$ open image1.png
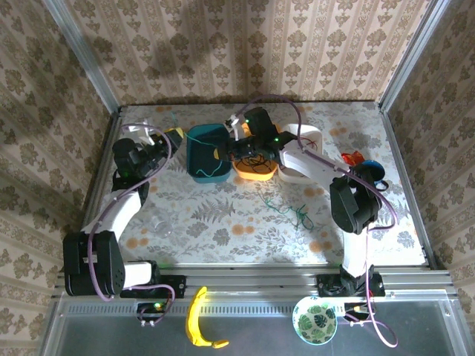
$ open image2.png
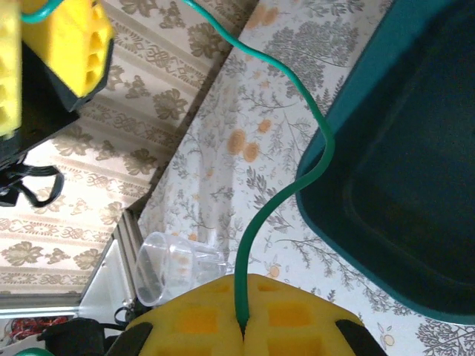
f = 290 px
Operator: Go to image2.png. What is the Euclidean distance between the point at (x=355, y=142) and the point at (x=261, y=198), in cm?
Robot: 14 cm
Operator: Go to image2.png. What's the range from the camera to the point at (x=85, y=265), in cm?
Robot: 70 cm
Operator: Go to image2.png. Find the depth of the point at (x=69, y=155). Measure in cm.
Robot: 55 cm
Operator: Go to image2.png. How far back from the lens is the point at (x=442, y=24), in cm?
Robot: 24 cm
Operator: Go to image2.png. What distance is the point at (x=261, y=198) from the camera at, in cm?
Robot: 36 cm
